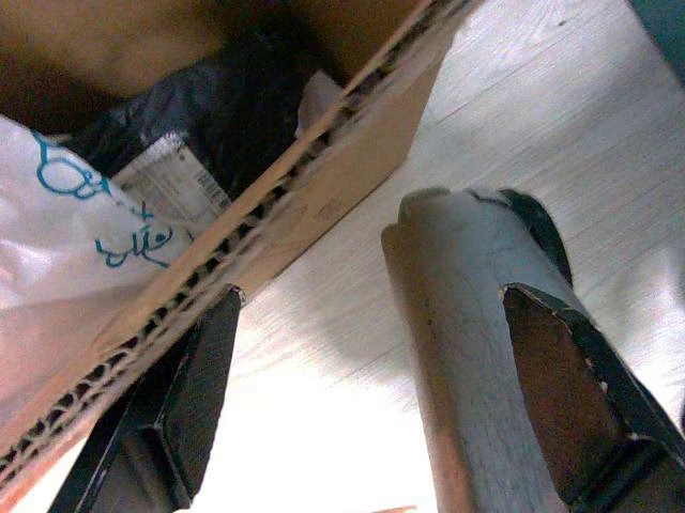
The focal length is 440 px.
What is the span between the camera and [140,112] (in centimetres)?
32.5

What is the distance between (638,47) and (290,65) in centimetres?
35.7

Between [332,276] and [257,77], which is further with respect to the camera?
[332,276]

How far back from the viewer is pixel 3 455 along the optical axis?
76 mm

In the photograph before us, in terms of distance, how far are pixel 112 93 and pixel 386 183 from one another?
259mm

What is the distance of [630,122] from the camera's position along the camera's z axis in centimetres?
44.6

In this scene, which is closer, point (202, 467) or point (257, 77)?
point (202, 467)

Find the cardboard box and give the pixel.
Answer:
(310, 202)

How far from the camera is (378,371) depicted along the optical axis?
0.459m

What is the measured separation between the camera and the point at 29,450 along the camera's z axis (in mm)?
80

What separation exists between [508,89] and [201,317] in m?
0.457

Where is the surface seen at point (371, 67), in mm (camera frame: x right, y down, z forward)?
(4, -33, 77)

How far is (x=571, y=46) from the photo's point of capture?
44.8 centimetres

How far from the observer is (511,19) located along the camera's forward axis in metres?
0.450

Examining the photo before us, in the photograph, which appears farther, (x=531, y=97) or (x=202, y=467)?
(x=531, y=97)

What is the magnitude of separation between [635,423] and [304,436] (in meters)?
0.443

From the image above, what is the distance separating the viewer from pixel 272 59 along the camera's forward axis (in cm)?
35.4

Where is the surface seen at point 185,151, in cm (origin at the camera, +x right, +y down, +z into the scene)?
(-12.1, -7.8, 32.7)
